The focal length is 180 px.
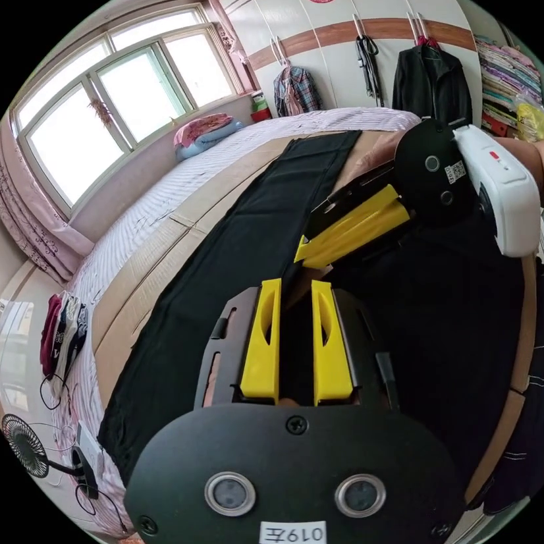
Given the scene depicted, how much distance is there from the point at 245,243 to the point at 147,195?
1998 mm

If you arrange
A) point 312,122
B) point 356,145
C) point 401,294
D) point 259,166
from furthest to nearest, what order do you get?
point 312,122, point 259,166, point 356,145, point 401,294

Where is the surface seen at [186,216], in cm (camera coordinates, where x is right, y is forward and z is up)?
(-33.4, 66.3, 21.4)

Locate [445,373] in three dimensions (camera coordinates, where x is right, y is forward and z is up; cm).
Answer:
(19.9, 13.3, -11.7)

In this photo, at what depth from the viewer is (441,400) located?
0.118m

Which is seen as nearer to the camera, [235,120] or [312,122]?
[312,122]

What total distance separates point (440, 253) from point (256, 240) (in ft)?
1.119

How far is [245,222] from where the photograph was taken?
440 mm

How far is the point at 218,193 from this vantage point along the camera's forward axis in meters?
0.665

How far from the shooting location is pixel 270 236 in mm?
368

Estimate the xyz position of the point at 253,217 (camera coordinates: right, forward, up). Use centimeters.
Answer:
(-4.7, 44.0, 13.1)

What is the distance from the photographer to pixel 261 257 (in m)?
0.344

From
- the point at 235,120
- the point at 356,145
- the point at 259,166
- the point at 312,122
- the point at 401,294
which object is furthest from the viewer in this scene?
the point at 235,120

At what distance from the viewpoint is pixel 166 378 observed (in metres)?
0.269

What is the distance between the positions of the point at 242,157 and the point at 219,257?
0.744m

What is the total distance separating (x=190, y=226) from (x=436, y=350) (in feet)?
2.238

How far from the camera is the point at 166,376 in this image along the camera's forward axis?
272mm

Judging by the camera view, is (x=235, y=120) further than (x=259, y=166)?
Yes

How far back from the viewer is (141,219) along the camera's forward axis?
45.17 inches

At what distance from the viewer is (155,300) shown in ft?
1.418

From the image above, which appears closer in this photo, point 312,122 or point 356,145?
point 356,145

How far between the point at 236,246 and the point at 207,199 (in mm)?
388

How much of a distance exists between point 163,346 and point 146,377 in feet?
0.263
